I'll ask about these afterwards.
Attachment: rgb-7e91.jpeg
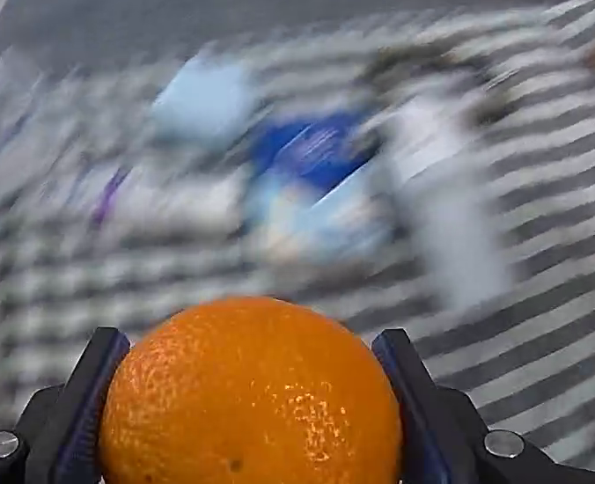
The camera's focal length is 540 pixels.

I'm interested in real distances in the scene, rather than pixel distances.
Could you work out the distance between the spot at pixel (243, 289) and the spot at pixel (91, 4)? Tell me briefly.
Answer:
Looks like 114.0 centimeters.
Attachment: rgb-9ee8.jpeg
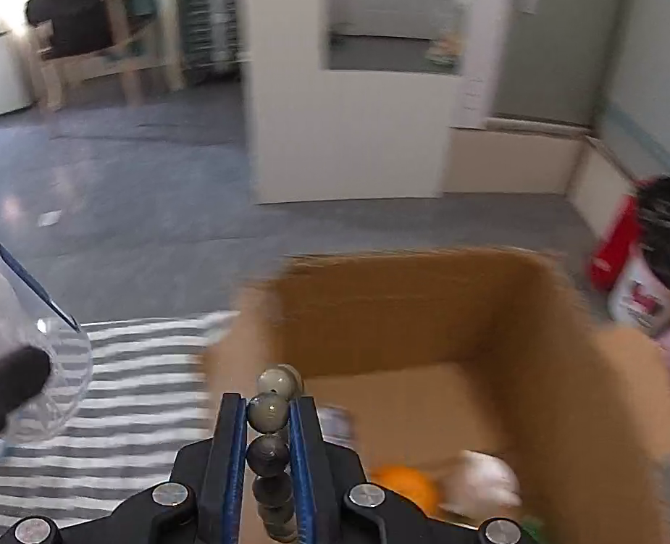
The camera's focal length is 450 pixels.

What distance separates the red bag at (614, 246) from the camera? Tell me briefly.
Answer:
118.6 centimeters.
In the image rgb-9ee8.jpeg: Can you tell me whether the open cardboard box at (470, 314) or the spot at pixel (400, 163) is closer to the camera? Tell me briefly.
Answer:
The open cardboard box at (470, 314) sits closer.
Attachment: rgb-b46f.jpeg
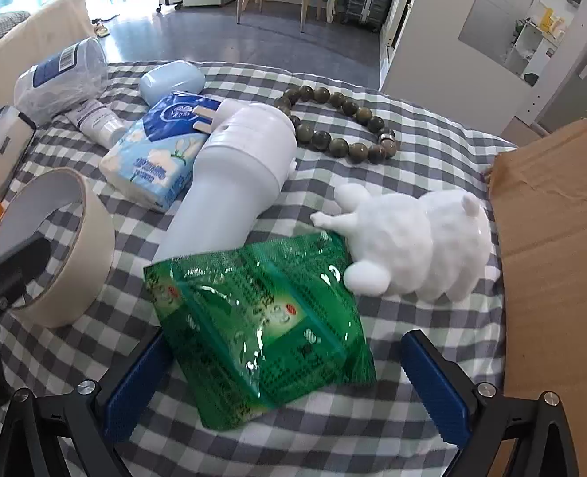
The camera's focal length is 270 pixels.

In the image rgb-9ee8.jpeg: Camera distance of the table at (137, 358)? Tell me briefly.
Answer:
37.5 centimeters or so.
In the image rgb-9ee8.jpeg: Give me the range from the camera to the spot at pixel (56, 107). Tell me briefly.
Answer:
200.4 centimeters.
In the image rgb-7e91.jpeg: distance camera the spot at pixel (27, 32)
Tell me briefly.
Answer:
The depth is 106.9 centimeters.
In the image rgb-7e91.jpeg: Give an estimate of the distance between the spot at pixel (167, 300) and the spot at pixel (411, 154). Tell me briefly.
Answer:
Roughly 12.7 centimeters in a straight line.
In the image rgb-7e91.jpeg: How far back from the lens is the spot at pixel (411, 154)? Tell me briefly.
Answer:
Close to 24.1 centimeters.
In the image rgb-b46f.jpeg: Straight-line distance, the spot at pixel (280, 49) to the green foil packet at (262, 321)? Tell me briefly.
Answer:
158.6 centimeters or so.
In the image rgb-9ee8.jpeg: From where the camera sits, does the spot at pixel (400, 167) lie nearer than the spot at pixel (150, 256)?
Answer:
No.
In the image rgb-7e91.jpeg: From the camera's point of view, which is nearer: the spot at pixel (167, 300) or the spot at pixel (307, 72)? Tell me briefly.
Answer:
The spot at pixel (167, 300), I think.
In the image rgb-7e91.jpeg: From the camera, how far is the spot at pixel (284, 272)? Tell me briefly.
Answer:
I'd say 24.6 centimeters.
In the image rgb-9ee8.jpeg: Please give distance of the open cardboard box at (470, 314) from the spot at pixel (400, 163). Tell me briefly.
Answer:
Straight line: 107.8 centimeters.
